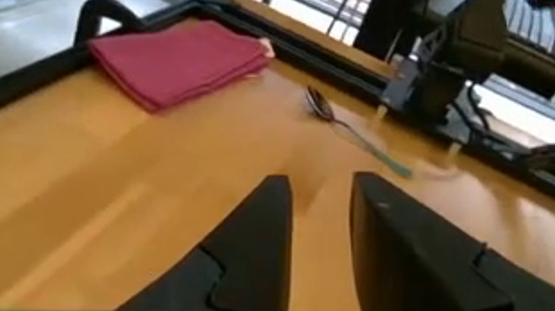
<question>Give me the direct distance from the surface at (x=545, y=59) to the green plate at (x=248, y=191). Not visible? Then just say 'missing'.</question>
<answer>missing</answer>
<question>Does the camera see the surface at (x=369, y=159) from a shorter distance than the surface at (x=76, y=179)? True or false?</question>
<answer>false</answer>
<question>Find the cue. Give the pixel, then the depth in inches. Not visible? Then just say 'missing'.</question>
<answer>missing</answer>
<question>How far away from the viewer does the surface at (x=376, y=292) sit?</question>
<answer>3 in</answer>
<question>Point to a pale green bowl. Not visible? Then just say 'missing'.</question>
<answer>missing</answer>
